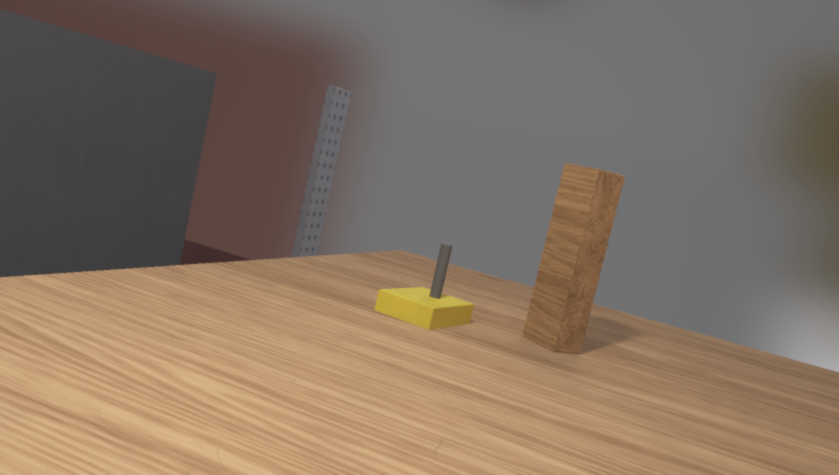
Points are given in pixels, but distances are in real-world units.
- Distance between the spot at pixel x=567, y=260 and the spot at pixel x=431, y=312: 11.0 centimeters
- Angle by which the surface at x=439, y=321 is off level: 90 deg
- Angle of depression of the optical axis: 6 deg
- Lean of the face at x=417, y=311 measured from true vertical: 0 deg
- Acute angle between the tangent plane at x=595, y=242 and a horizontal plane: 90 deg
